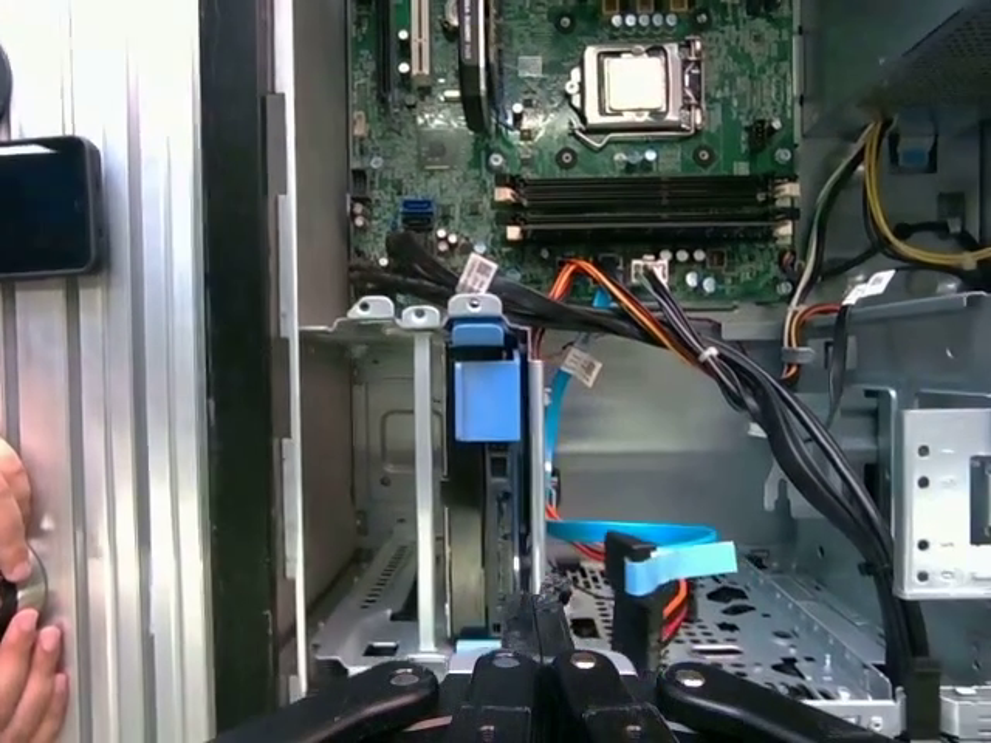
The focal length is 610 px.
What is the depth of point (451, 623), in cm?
20.5
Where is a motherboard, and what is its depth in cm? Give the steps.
Pixel: (531, 135)
Opposite edges: (352, 151), (795, 151)
Apparent span = 795 - 352 = 443 px
True span ≈ 24.3 cm
Distance = focal length * true span / apparent span = 610 * 24.3 / 443 = 33.5 cm
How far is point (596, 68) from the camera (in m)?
0.33
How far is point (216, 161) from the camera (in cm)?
18.3
